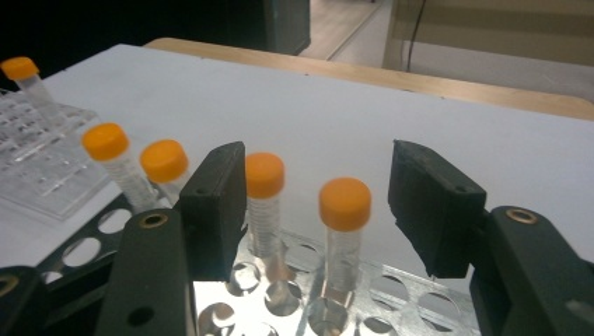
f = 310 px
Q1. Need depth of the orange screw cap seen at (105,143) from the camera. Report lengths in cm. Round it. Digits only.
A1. 16

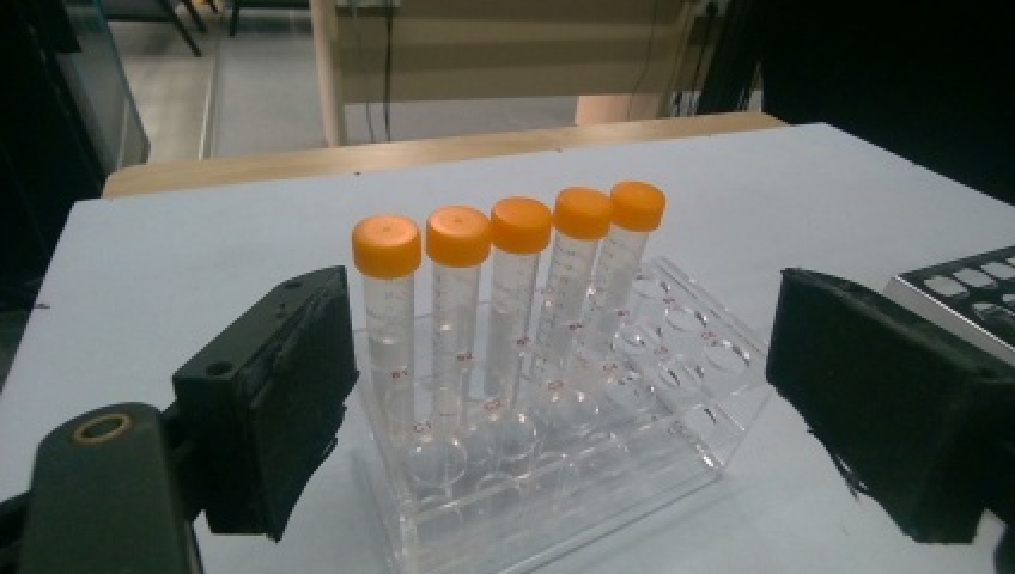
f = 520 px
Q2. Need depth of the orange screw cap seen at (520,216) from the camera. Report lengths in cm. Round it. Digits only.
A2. 17

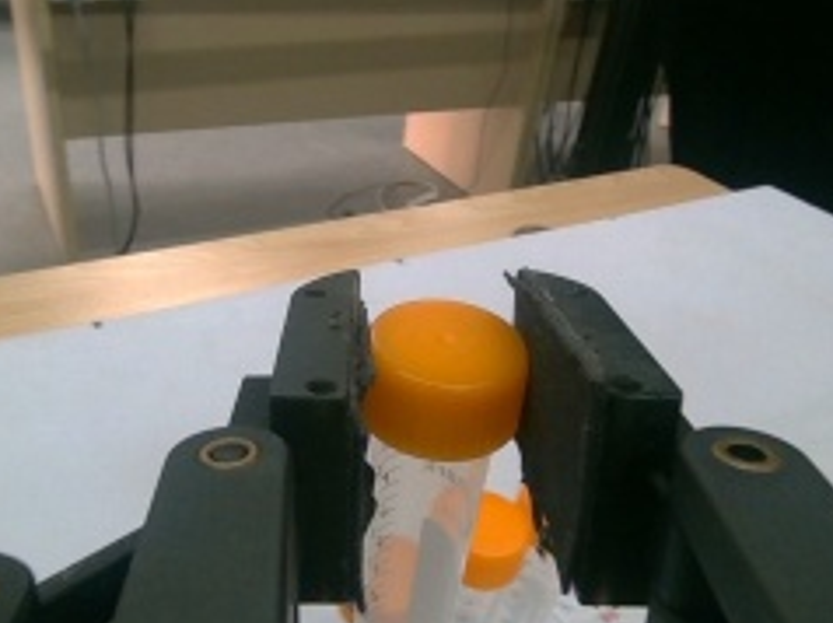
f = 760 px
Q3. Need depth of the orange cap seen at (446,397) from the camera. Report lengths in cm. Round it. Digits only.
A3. 9

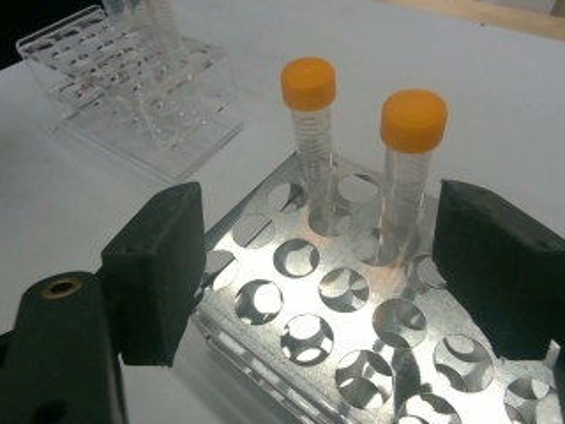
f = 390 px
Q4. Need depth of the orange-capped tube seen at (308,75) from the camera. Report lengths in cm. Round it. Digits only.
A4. 14

